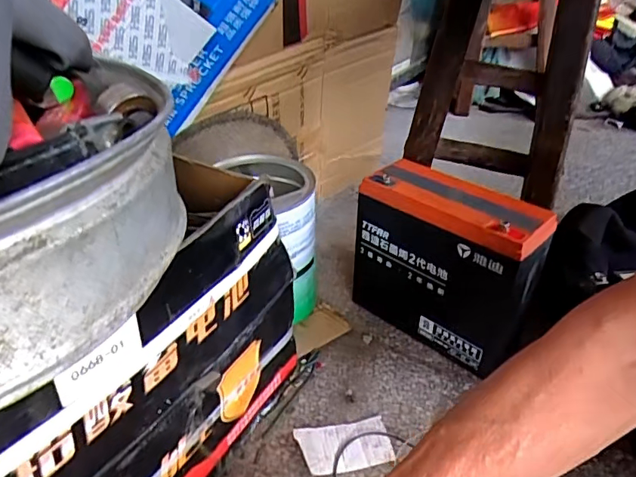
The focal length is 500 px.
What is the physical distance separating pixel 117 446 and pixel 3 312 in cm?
15.4

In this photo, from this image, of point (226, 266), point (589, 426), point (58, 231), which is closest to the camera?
point (58, 231)

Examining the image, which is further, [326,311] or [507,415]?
[326,311]

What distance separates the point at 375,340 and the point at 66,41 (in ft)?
1.391

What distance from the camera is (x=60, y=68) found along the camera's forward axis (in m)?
0.241

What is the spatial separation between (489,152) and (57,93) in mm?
441

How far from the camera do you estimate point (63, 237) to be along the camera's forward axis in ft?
0.608

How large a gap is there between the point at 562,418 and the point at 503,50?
3.422ft

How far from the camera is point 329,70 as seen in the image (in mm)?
596

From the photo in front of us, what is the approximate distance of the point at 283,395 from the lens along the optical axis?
0.491 m

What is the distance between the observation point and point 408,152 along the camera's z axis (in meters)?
0.582

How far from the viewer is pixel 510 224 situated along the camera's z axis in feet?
1.441

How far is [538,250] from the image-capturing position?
0.454 metres

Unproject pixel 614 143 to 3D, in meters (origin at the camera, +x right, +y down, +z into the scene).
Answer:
(0.632, -0.202, 1.061)

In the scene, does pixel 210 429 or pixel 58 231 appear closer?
pixel 58 231

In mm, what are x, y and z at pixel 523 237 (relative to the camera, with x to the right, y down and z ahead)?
(178, -1, 431)

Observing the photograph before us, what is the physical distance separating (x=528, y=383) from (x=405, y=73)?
37.93 inches

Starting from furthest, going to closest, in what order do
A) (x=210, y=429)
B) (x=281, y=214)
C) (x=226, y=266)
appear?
(x=281, y=214)
(x=210, y=429)
(x=226, y=266)

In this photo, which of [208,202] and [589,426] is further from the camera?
[208,202]

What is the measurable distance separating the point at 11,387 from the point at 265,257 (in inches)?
8.83

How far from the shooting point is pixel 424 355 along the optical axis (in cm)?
54.4

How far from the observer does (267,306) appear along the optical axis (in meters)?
0.411

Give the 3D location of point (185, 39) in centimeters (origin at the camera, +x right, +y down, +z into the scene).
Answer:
(-10.8, -16.3, 40.6)
